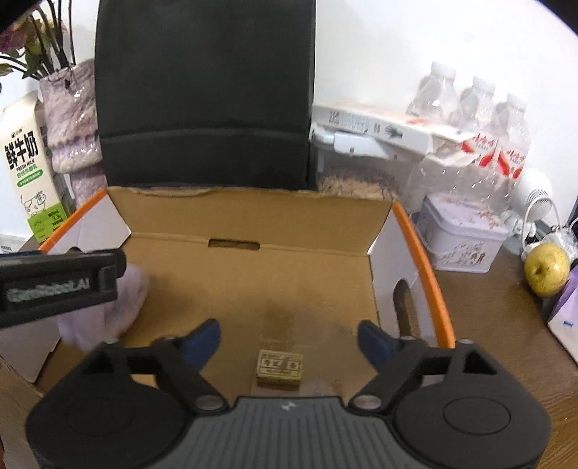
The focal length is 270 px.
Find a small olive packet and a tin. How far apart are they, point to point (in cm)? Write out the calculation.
Small olive packet: at (279, 367), depth ≈ 17.2 cm
Tin: at (462, 235), depth ≈ 24.0 cm
Difference in the image plane ≈ 21.3 cm
Depth difference = 24.0 - 17.2 = 6.8 cm
Distance = √(difference in the image plane² + depth difference²) = √(21.3² + 6.8²) = 22.4 cm
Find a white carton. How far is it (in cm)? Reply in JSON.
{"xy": [375, 126], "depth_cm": 20.7}
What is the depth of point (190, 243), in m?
0.288
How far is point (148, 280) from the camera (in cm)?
24.3
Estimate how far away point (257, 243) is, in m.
0.289
